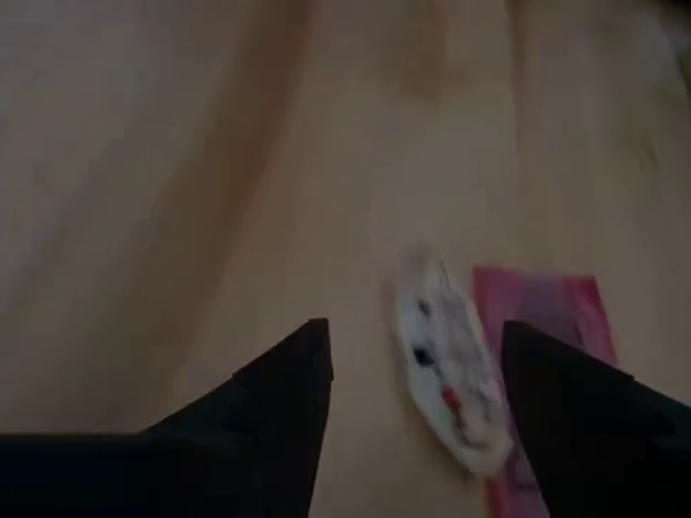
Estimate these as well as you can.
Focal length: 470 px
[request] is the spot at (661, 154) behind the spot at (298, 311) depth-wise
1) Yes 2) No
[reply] 1) Yes
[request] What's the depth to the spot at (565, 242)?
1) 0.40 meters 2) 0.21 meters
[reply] 2) 0.21 meters
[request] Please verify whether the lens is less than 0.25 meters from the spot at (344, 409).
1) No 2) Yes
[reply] 2) Yes
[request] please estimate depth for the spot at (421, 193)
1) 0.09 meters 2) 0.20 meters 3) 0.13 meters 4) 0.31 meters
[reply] 2) 0.20 meters
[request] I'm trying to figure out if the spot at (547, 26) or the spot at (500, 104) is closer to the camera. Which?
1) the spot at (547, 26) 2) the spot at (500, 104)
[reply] 2) the spot at (500, 104)
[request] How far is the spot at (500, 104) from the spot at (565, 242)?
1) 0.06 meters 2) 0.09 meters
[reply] 2) 0.09 meters
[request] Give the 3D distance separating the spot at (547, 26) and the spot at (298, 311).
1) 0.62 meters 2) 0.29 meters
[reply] 2) 0.29 meters
